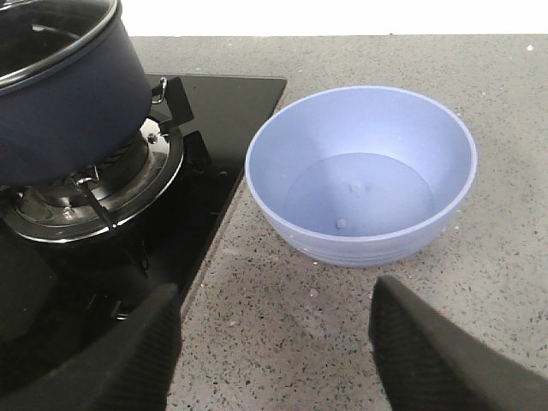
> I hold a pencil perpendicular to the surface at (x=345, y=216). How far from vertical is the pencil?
4°
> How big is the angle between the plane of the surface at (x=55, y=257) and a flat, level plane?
1°
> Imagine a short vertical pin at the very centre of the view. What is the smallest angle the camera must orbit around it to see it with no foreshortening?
48°
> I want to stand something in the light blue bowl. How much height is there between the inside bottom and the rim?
0.066 m
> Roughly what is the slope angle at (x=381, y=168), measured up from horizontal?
28°
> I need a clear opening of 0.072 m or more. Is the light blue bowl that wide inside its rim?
yep
